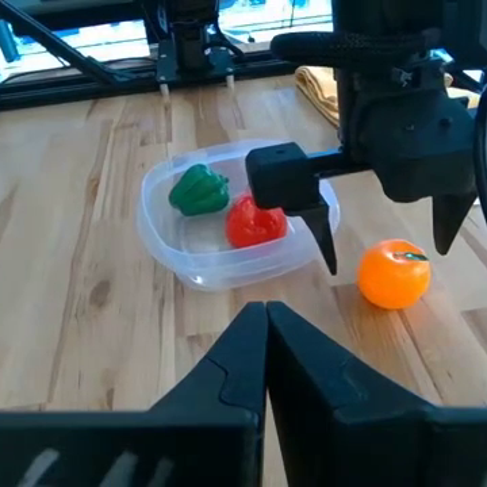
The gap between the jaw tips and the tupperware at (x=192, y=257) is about 10.2 inches.
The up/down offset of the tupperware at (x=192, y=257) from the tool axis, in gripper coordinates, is 3.2 inches down.
